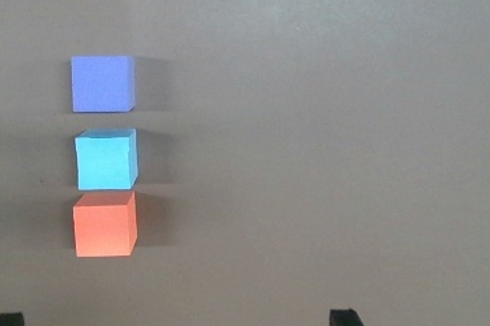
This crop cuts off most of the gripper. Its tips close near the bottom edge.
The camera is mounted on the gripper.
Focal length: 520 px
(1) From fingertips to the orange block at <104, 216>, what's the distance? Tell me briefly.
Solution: 43.6 cm.
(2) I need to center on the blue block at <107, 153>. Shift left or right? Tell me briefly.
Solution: Looks like left.
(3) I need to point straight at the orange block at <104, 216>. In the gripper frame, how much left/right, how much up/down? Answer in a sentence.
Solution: It's 10.8 cm left and 8.4 cm down.
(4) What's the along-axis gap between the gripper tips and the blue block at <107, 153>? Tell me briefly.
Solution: About 41.1 cm, forward only.
